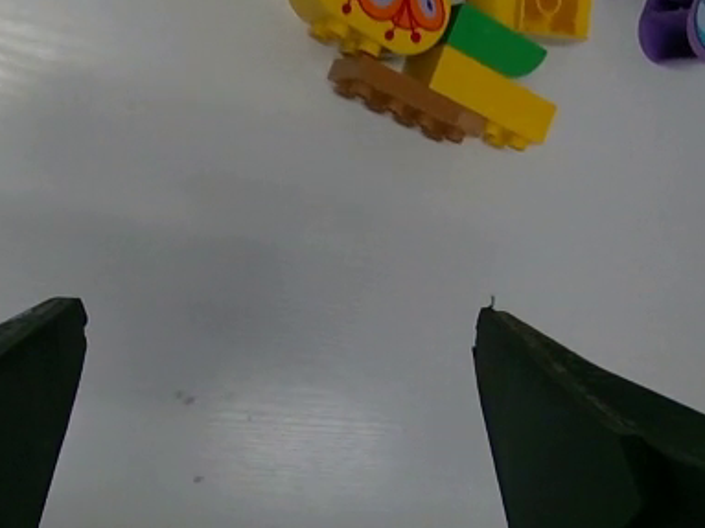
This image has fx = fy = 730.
Q: To move the yellow brick at <518, 114> onto the spot where the green brick at <473, 32> is, which way and how far in camera left/right, up/down and forward/back? Roughly is fine.
A: 2 cm to the left / 3 cm up / 1 cm back
Q: Looking at the gripper camera image, is the green brick at <473, 32> wider than 0.8 cm? Yes or no?
A: yes
